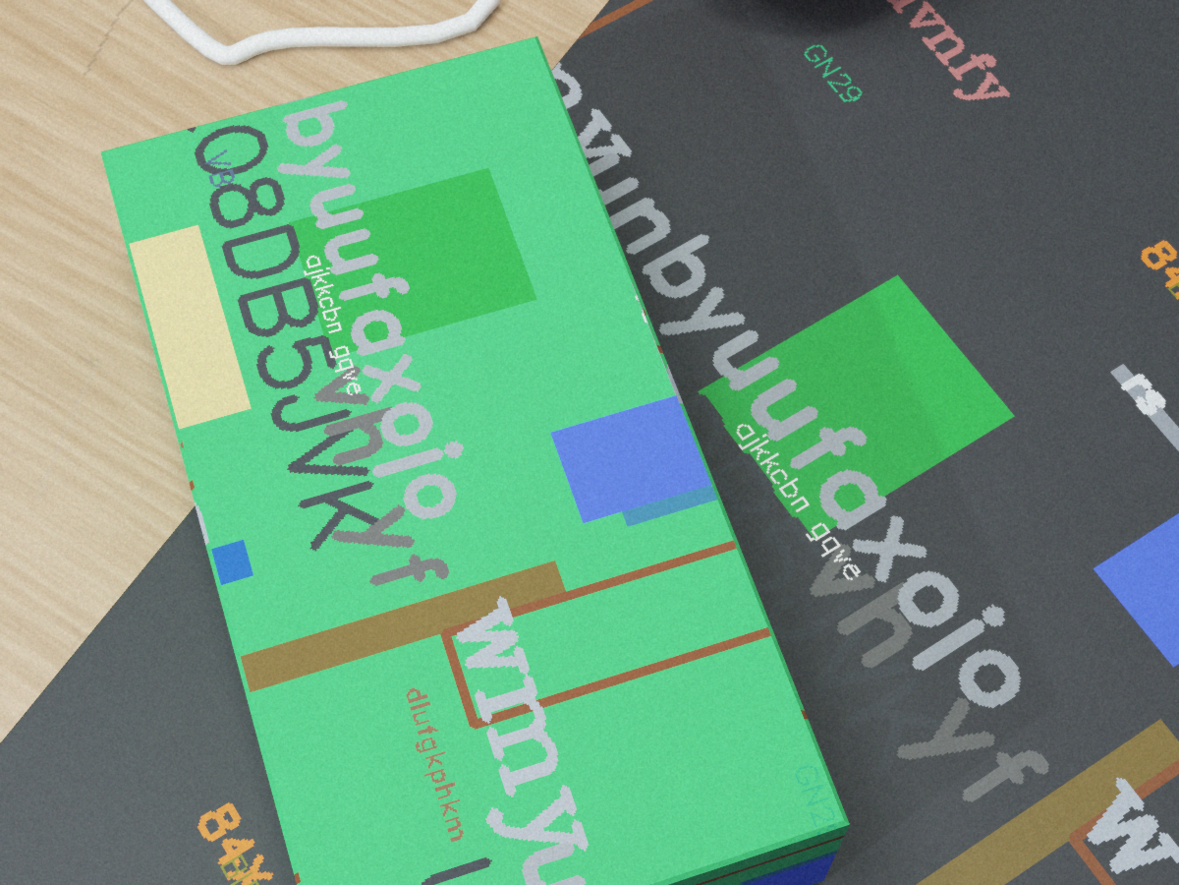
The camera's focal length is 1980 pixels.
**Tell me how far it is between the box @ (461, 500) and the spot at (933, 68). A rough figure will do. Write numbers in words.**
one hundred sixty-six millimetres

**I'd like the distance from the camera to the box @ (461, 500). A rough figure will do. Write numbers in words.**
three hundred fifty-four millimetres

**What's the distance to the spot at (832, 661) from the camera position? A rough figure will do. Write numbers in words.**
three hundred eighty-four millimetres

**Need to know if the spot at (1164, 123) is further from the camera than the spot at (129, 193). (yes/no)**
yes

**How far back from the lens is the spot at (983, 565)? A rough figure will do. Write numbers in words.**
three hundred ninety-three millimetres

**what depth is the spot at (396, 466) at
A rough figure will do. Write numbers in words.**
three hundred fifty-seven millimetres

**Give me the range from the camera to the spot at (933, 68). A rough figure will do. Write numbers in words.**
four hundred forty-six millimetres

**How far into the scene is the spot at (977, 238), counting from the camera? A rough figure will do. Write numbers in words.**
four hundred twenty-six millimetres

